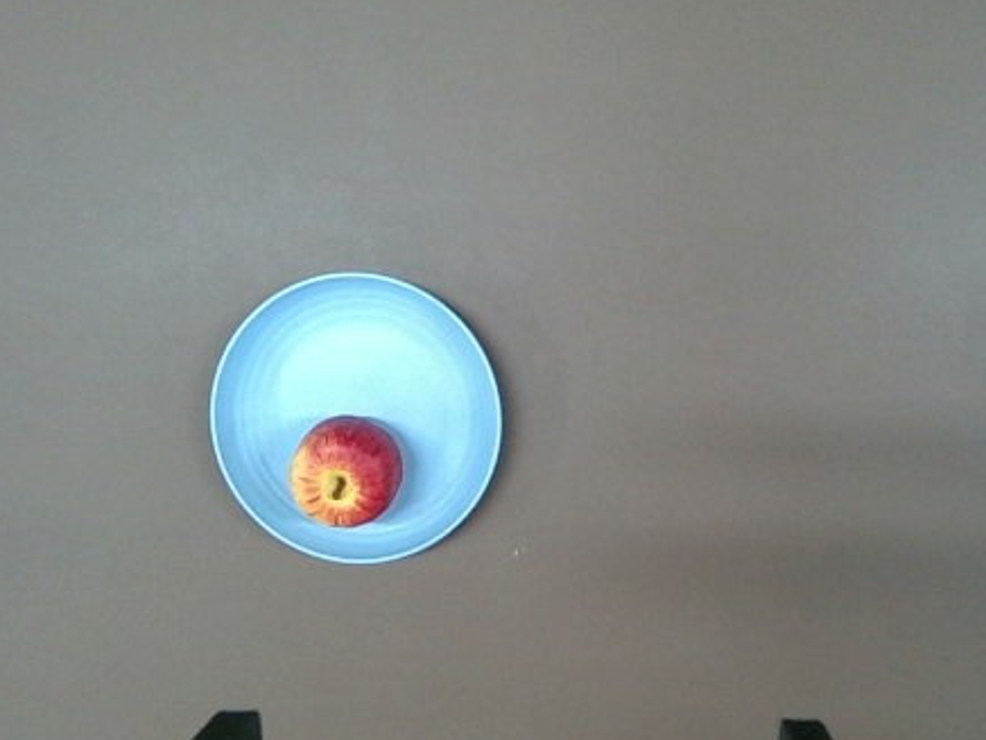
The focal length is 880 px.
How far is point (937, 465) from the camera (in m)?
0.62
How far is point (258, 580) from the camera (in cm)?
63.6
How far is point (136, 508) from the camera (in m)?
0.63
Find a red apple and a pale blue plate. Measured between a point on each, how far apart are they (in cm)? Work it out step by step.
Red apple: at (347, 469), depth ≈ 56.3 cm
Pale blue plate: at (392, 349), depth ≈ 60.8 cm
Difference in the image plane ≈ 8.4 cm
Depth difference = 60.8 − 56.3 = 4.5 cm
Straight-line distance = √(difference in the image plane² + depth difference²) = √(8.4² + 4.5²) = 9.5 cm
